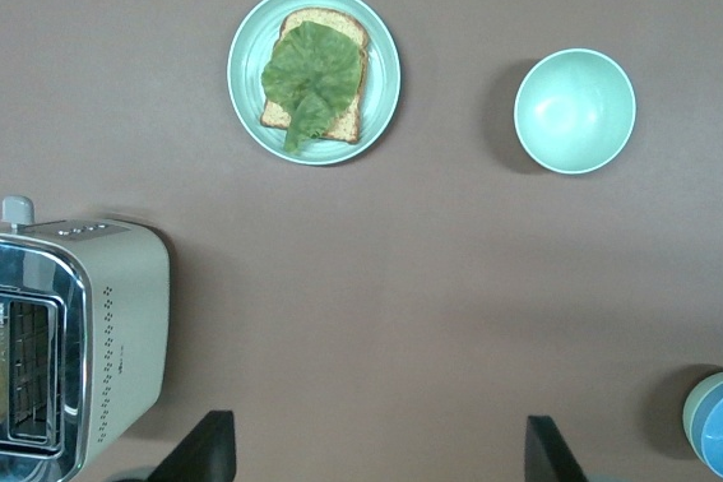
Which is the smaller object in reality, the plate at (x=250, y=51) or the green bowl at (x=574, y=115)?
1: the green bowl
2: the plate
1
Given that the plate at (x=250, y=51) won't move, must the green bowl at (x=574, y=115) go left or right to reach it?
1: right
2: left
2
